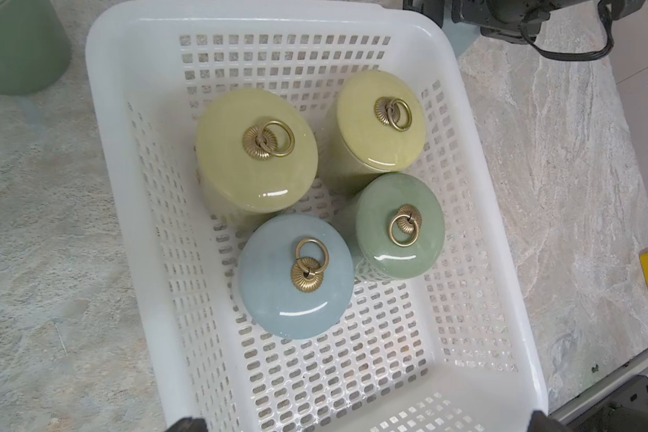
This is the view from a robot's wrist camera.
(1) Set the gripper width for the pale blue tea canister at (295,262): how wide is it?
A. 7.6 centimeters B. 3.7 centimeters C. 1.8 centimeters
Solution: A
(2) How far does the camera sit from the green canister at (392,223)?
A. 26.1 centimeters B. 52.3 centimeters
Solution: A
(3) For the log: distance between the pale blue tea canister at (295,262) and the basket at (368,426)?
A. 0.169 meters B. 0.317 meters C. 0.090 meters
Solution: A
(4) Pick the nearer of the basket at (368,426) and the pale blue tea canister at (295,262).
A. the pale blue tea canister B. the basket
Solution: A
